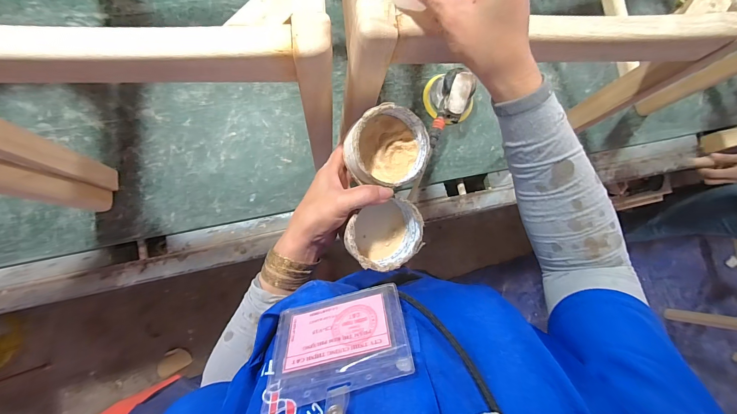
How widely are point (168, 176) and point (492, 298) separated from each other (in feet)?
2.16

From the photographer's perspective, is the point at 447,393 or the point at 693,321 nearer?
the point at 447,393

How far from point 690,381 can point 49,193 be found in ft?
2.59

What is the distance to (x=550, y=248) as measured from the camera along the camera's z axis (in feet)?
1.02

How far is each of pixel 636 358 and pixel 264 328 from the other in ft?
0.93

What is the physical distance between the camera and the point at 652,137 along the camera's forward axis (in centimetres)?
82.9

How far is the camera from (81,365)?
121.9 centimetres

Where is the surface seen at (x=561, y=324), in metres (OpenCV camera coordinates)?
(0.173, 0.106, 0.285)

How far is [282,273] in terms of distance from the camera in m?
0.33

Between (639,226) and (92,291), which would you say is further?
(639,226)

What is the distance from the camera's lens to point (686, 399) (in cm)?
20.7

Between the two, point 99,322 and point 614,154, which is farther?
point 99,322

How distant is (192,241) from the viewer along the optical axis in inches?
25.34

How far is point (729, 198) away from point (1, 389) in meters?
2.49

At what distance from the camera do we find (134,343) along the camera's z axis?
1.25 m

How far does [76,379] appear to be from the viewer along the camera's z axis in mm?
1217

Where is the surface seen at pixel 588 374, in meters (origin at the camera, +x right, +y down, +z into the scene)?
(0.159, 0.121, 0.229)

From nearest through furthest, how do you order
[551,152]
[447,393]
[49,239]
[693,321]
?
[447,393] → [551,152] → [49,239] → [693,321]

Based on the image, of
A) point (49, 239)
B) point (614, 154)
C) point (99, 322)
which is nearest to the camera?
point (49, 239)

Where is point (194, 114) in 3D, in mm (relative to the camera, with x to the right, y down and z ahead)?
(-369, -196, 670)

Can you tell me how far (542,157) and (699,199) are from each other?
3.758 ft

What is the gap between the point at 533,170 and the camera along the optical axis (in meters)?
0.28

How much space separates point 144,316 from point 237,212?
97.6cm
